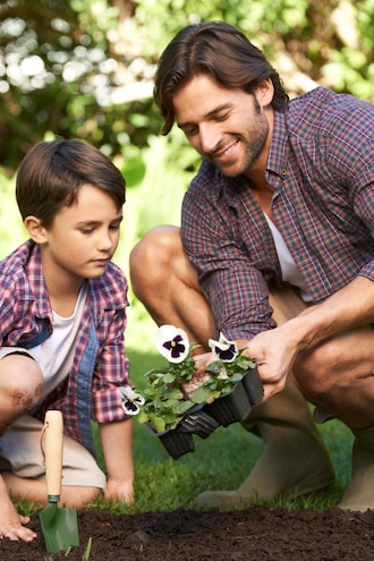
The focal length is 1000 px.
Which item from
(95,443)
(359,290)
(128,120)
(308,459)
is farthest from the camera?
(128,120)

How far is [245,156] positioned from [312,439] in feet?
2.75

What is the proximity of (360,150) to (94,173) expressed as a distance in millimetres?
701

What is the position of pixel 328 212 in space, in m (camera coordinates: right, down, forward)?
(0.37, -0.18, 2.64)

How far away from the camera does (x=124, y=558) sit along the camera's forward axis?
2201 millimetres

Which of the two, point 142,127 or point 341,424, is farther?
point 142,127

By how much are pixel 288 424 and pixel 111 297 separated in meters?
0.63

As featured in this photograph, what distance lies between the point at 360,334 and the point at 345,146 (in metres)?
0.48

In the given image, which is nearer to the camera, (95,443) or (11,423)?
(11,423)

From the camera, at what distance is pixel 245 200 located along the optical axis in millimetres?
2761

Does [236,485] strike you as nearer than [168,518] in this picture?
No

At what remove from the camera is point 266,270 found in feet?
9.28

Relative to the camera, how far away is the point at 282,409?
283cm

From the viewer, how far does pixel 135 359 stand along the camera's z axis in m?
4.98

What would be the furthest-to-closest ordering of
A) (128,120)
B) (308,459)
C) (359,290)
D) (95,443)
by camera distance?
(128,120)
(95,443)
(308,459)
(359,290)

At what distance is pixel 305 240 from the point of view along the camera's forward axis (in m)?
2.65

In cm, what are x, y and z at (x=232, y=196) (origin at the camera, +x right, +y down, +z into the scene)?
(13, -23, 279)

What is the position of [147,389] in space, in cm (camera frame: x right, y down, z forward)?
(-9, 24, 220)

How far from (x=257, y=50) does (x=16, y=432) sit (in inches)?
50.7

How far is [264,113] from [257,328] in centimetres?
58

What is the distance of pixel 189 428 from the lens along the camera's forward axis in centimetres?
214

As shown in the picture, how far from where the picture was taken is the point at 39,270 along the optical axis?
9.00 ft

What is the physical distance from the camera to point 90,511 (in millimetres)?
2559
